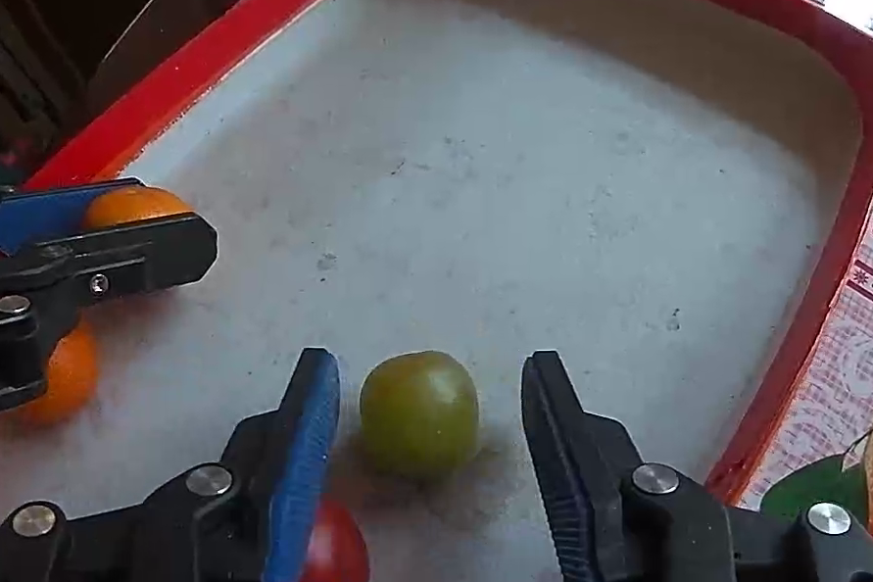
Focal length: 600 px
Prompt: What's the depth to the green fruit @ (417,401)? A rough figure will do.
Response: 12 cm

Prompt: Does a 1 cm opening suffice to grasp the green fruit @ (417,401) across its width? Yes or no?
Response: no

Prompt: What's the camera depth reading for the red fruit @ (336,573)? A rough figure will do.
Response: 10 cm

